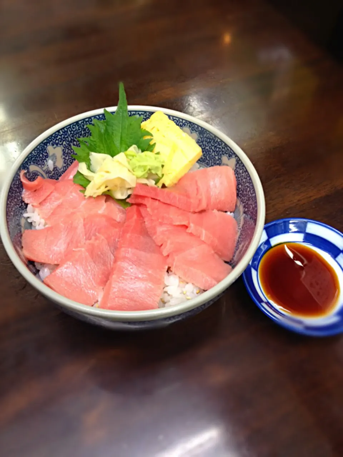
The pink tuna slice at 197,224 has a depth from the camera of 30.9 centimetres.
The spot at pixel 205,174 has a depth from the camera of 32.5 centimetres.
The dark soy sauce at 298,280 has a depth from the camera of 32.9 centimetres.
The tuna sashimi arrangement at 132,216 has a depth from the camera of 30.8 centimetres.
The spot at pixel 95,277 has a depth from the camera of 28.9 centimetres.
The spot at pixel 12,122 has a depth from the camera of 41.4 centimetres.
